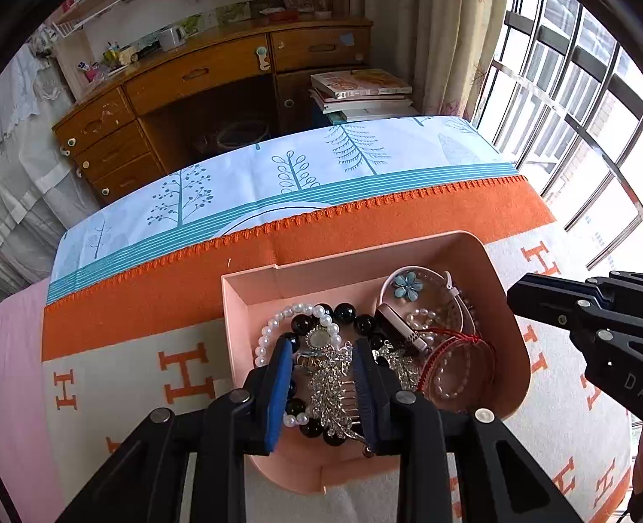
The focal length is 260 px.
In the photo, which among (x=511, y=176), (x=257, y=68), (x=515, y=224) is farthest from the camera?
(x=257, y=68)

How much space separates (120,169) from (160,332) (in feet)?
3.252

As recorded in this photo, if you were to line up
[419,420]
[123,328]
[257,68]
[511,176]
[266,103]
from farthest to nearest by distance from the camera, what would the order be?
1. [266,103]
2. [257,68]
3. [511,176]
4. [123,328]
5. [419,420]

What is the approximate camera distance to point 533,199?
0.250m

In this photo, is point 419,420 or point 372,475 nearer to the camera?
point 419,420

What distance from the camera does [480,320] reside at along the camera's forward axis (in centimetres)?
16.5

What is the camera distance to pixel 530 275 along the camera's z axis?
11.7cm

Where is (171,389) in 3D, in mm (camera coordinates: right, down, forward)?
(-116, 96, 163)

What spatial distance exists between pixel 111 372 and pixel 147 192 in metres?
0.220

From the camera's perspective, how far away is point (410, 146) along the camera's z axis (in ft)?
0.962

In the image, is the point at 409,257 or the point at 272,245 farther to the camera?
the point at 272,245

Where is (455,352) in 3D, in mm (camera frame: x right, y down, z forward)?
(97, 64, 166)

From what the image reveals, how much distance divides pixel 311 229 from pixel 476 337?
15.6 cm

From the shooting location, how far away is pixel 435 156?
0.283 metres

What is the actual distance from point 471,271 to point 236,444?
0.598 feet

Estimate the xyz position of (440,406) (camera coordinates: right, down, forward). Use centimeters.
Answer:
(8.3, 9.8, 14.9)

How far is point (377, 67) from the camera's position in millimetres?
742

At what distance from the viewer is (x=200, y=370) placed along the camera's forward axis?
17.1 centimetres

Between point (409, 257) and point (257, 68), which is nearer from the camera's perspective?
point (409, 257)

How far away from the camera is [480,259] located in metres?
0.164

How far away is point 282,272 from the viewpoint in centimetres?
16.2

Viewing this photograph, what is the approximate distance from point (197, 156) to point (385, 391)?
1248 mm

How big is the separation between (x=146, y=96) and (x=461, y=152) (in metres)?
0.921
